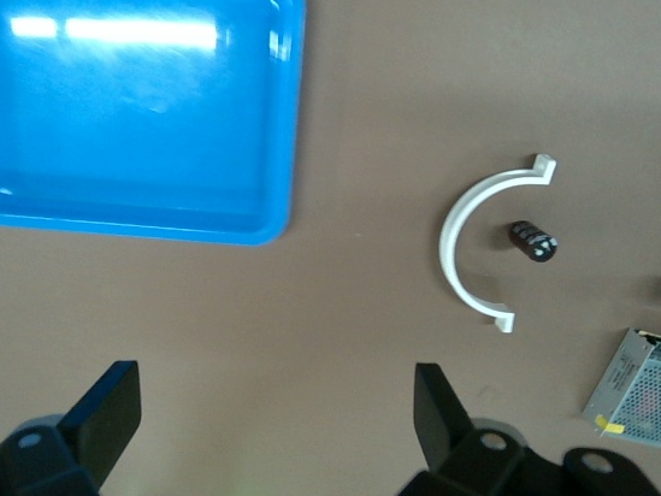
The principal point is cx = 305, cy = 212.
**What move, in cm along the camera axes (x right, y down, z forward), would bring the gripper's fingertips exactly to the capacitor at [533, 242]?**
23.5, -3.2, 29.4

